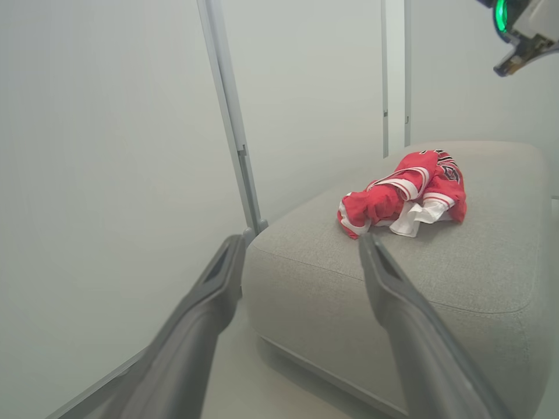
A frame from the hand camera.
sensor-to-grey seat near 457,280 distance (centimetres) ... 36
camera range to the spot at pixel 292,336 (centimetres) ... 55
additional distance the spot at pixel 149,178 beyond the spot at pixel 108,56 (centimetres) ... 10
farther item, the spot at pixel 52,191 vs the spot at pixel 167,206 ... spot at pixel 167,206
